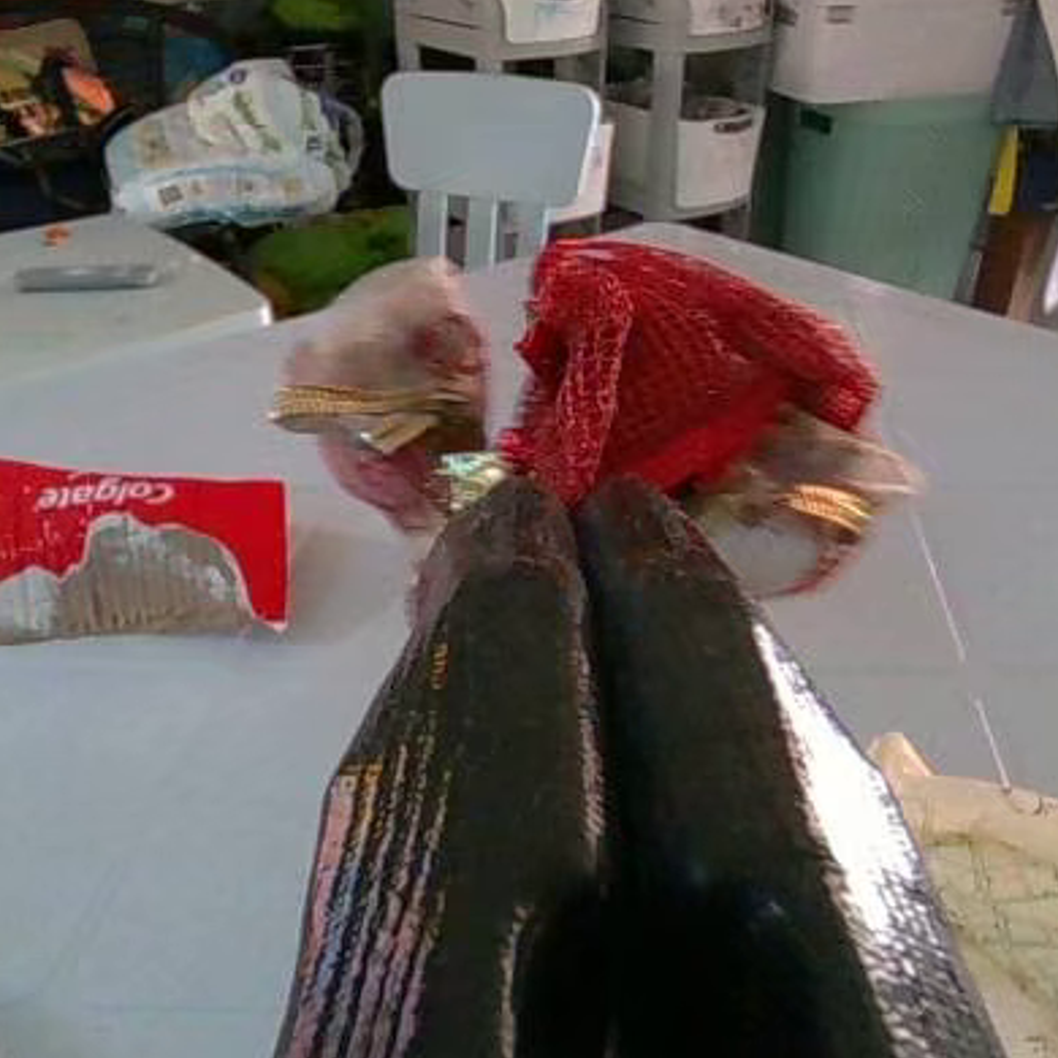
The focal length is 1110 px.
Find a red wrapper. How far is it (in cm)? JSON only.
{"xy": [44, 552], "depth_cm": 34.7}
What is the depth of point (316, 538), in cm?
39.9
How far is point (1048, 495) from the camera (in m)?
0.435
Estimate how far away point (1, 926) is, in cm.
25.5
